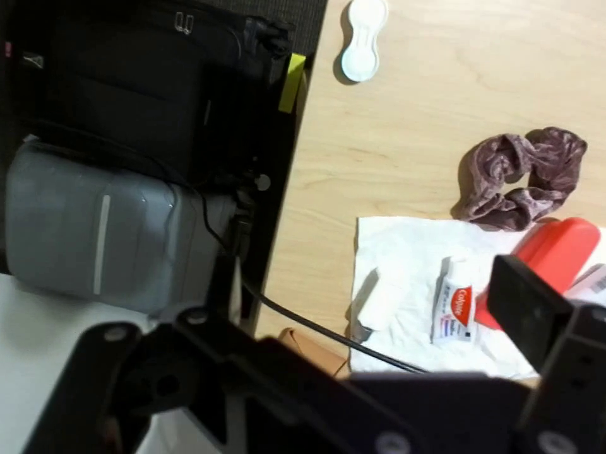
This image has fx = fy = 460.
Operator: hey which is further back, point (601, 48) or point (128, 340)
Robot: point (601, 48)
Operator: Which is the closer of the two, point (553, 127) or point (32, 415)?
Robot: point (553, 127)
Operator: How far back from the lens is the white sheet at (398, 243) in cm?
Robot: 43.8
